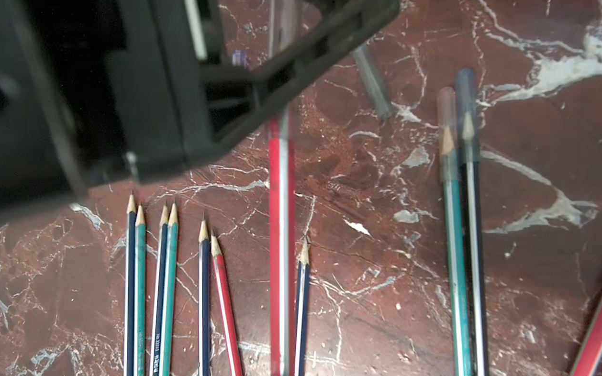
camera-to-point at x=545, y=373 distance: 16.0 centimeters
camera-to-point at x=501, y=325 distance: 16.8 centimeters
camera-to-point at x=266, y=310 distance: 20.2 centimeters
camera-to-point at x=348, y=350 distance: 18.5 centimeters
camera-to-point at x=232, y=369 distance: 19.5 centimeters
camera-to-point at x=540, y=374 distance: 16.1 centimeters
Euclidean distance the point at x=540, y=374 to the point at x=107, y=214: 29.4 centimeters
